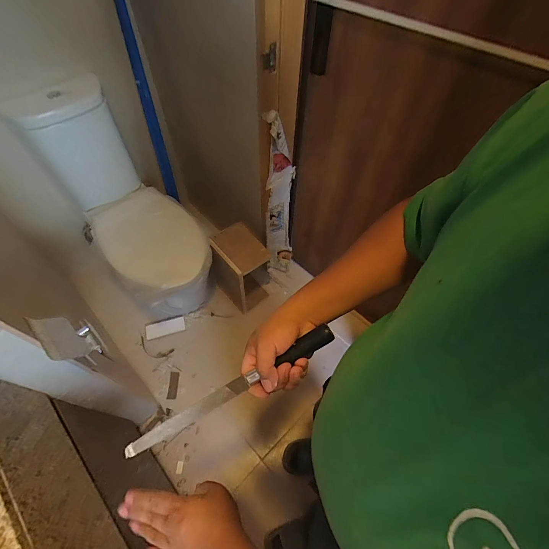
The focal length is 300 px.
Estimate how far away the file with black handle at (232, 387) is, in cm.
39.9
